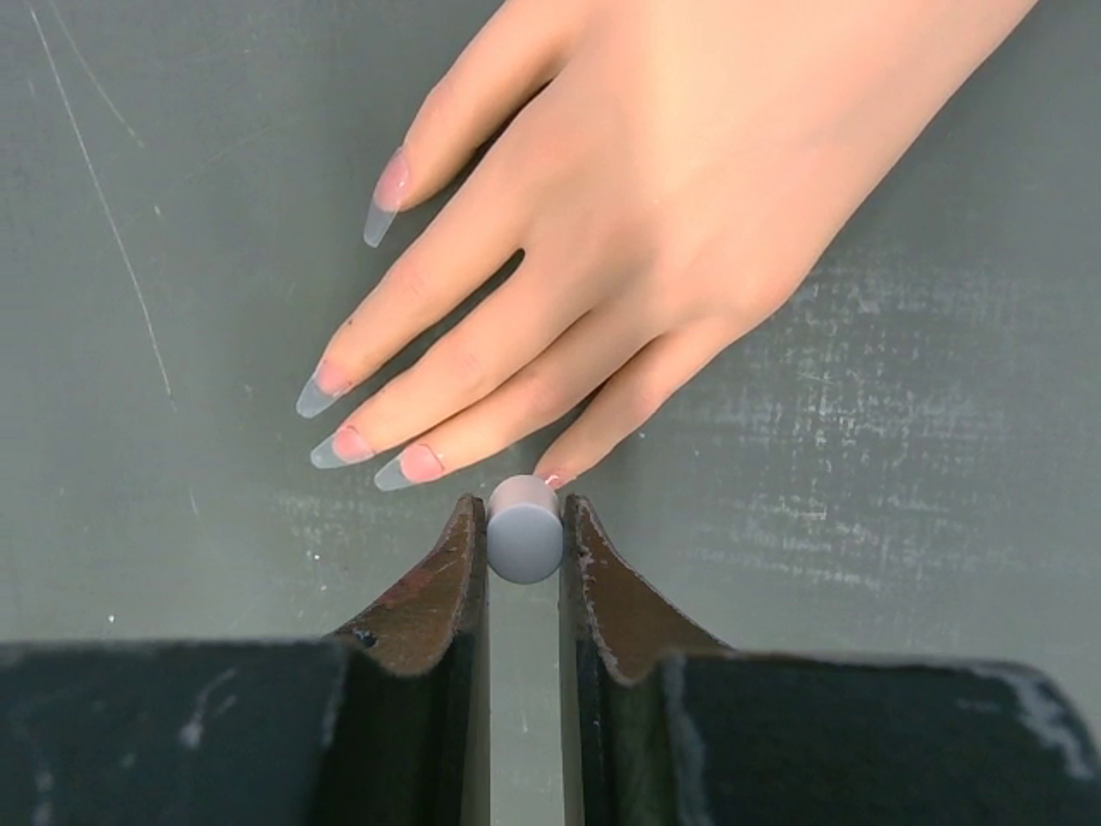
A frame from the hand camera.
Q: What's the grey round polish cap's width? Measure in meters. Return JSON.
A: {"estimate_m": 0.014}
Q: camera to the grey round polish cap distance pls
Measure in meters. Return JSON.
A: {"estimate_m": 0.125}
